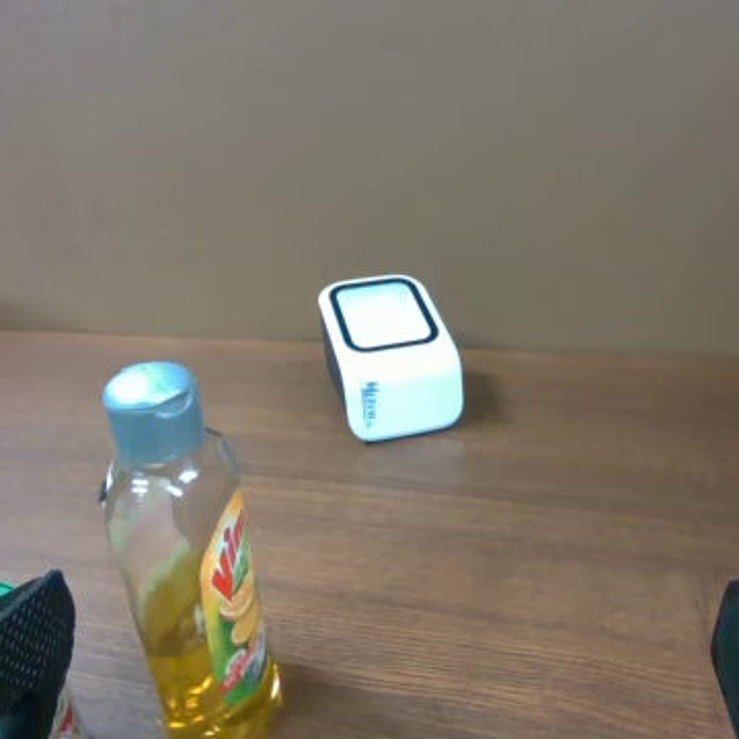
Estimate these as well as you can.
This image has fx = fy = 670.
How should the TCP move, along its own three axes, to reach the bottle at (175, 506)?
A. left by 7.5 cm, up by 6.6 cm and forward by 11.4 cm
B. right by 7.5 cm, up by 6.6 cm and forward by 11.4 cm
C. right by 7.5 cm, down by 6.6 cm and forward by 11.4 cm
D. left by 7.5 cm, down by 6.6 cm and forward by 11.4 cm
D. left by 7.5 cm, down by 6.6 cm and forward by 11.4 cm
